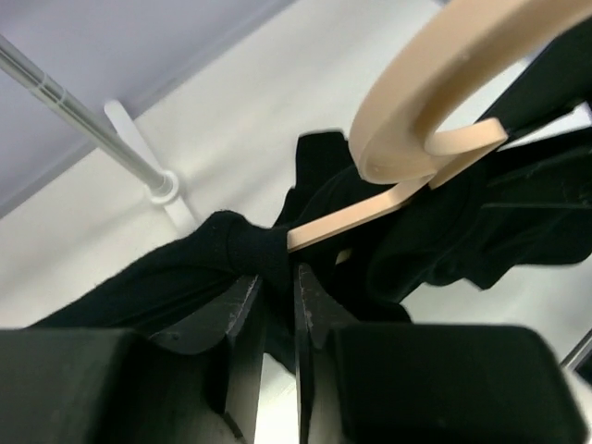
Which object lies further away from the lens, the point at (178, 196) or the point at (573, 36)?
the point at (178, 196)

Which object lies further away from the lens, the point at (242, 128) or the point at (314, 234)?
the point at (242, 128)

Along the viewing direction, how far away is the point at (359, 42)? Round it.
63 centimeters

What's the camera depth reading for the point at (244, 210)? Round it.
55 centimeters

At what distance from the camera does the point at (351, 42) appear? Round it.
63 centimeters

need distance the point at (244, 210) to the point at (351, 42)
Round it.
36 centimeters

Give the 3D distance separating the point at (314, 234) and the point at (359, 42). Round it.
60 centimeters

